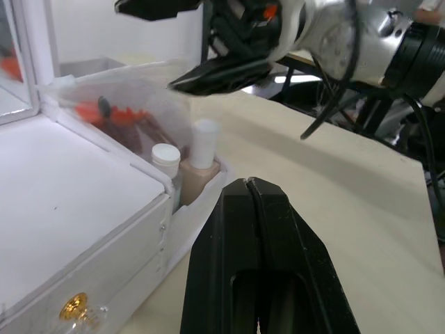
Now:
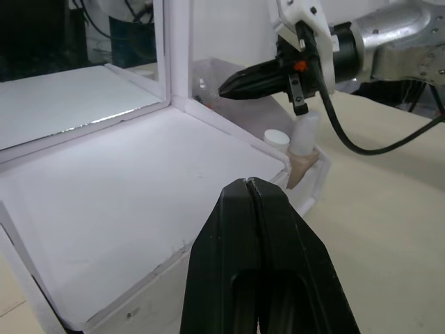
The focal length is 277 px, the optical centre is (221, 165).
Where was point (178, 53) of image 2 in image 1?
[41, 52]
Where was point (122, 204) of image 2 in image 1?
out of view
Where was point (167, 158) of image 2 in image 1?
[15, 185]
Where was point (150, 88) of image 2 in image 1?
[12, 91]
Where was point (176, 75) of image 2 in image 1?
[43, 78]
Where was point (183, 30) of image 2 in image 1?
[43, 25]
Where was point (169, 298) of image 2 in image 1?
out of view
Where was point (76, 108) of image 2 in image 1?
out of view
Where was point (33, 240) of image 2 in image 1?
out of view
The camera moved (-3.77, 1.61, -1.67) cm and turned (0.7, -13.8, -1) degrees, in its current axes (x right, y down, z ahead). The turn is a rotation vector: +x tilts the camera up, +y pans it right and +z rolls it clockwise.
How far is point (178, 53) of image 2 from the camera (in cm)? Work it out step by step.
In image 1: (41, 52)
Lens distortion: small
With the camera's turn undone = (41, 52) rotated by (-0.7, 13.8, 1) degrees = (127, 66)
Disparity in x = 127 − 178 = -51 px
Pixels from centre = 127 − 221 = -94 px
Depth = (focal length × move right − pixels from centre × move ahead) / disparity = (277 × (-3.77) − (-94) × (-1.67)) / (-51) = (-1044.29 − 156.98) / (-51) = -1201.27 / (-51) = 23.6 cm
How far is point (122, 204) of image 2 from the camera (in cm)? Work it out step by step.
In image 1: out of view, so can't triangulate
Estimated depth ≈ 15.2 cm
